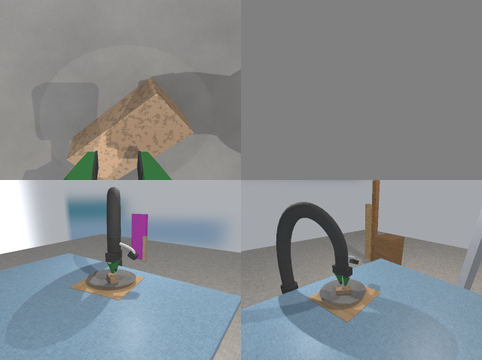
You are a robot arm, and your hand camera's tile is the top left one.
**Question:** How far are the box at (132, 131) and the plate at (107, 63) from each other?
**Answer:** Around 2.0 inches.

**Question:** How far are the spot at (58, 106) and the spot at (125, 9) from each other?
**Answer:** Around 3.4 inches.

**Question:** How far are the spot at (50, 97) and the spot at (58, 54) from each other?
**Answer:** Around 1.4 inches.

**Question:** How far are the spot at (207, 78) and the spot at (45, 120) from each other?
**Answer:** Around 5.1 inches.

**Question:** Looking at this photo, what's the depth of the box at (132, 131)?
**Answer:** Around 5.2 inches.

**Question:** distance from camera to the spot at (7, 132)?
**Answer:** Around 6.0 inches.

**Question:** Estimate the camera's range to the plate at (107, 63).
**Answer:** Around 5.3 inches.

